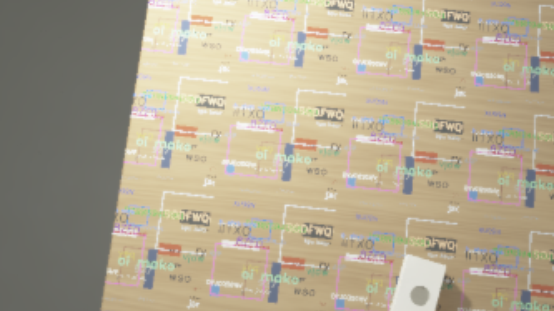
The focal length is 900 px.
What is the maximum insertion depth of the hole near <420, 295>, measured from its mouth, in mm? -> 17 mm
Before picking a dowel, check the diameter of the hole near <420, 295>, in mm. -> 24 mm
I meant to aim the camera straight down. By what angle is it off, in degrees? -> 15°
